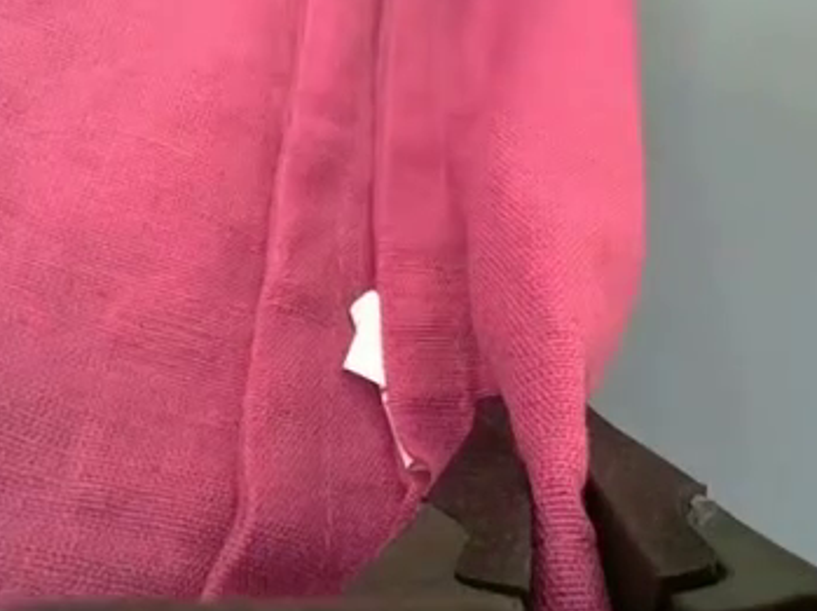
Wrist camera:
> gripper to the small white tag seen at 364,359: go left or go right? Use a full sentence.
To bring the tool in line with the small white tag seen at 364,359, nudge it left.
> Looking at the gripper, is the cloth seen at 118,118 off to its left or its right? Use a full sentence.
The lateral correction needed for the cloth seen at 118,118 is to the left.
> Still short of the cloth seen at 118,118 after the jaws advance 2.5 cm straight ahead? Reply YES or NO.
YES.
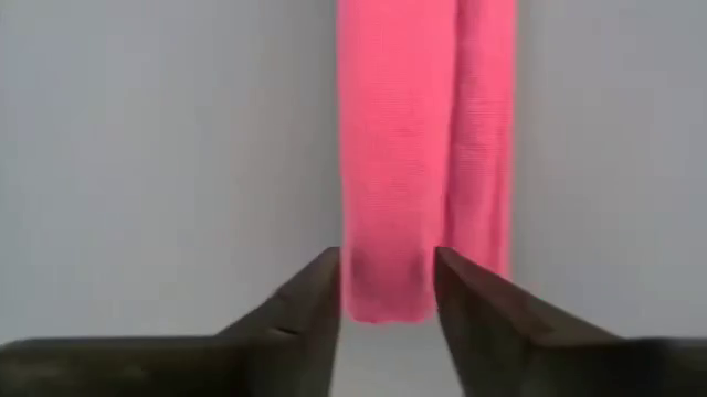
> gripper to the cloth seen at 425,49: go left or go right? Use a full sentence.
To bring the tool in line with the cloth seen at 425,49, nudge it right.
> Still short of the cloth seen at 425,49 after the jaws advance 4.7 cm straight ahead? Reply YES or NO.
NO.
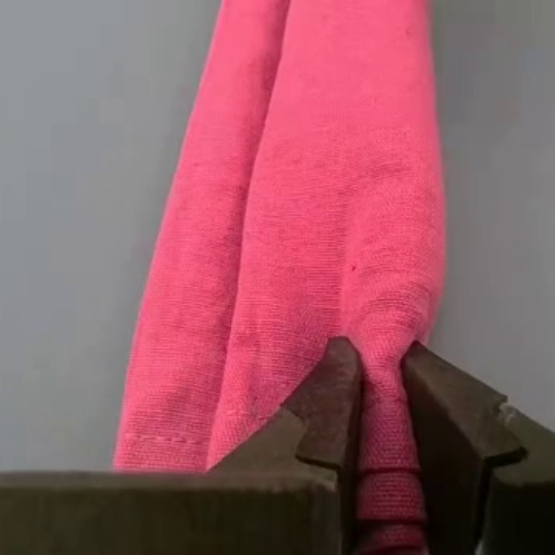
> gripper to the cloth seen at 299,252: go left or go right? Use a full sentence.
To bring the tool in line with the cloth seen at 299,252, nudge it left.
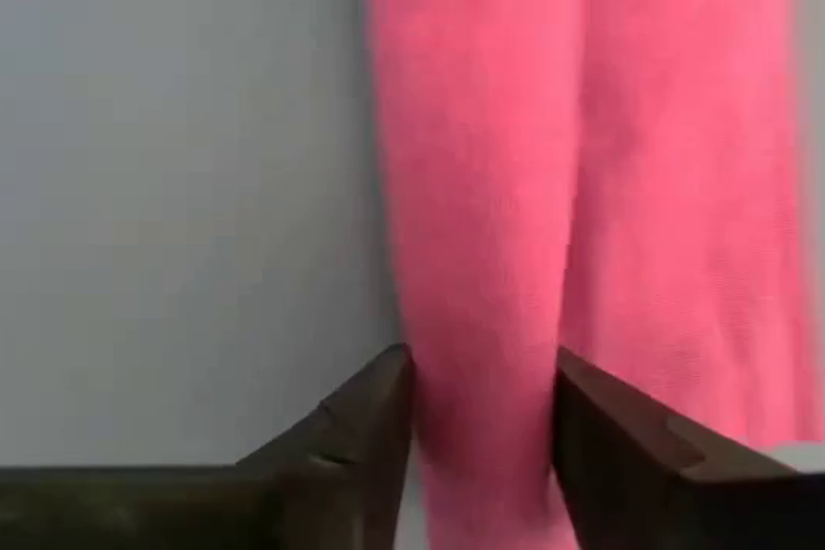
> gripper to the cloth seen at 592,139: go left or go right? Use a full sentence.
To bring the tool in line with the cloth seen at 592,139, nudge it right.
